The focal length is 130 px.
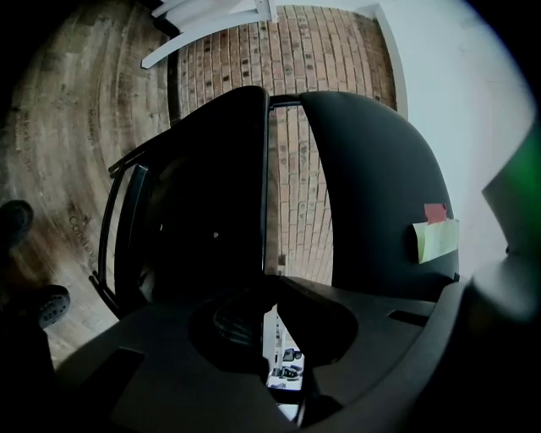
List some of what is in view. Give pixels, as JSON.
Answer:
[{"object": "panels", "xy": [271, 185]}, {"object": "yellow sticky note", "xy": [434, 239]}]

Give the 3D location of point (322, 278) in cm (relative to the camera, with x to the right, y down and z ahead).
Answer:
(53.5, 64.5, 113.1)

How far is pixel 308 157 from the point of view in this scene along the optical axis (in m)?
0.663

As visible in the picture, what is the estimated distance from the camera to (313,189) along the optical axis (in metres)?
0.744

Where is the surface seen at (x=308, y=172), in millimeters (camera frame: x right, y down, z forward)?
(230, -234, 702)

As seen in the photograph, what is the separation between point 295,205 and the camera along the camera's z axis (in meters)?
0.805

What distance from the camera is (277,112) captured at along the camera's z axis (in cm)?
56.6

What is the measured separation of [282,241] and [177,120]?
111.0 centimetres

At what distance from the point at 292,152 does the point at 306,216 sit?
0.409 metres

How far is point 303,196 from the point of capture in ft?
2.533

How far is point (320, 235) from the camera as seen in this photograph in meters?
0.893

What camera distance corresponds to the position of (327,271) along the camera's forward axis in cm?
107.7

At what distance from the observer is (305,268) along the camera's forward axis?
1.074 meters
